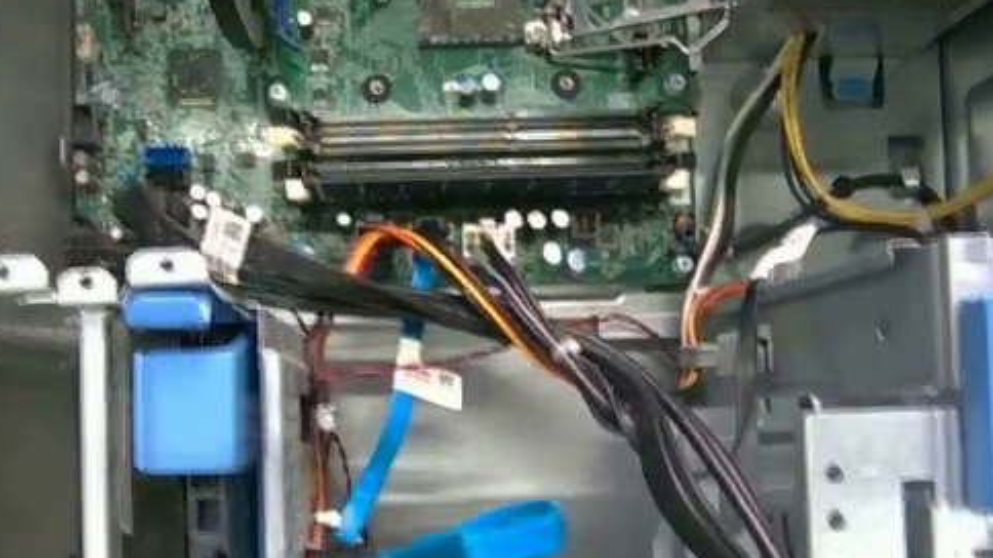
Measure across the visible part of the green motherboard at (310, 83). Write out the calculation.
Physical size ~ 24.4 cm
Edges: (76, 83), (694, 83)
Size in pixels = 694 - 76 = 618 px
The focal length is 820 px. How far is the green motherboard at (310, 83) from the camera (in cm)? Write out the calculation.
Depth = focal length * physical size / size in pixels = 820 * 24.4 / 618 = 32.4 cm
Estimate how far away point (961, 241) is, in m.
0.175
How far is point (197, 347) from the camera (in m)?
0.181
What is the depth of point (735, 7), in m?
0.294
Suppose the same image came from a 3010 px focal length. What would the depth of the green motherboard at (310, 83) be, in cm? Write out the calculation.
Depth = focal length * physical size / size in pixels = 3010 * 24.4 / 618 = 118.8 cm
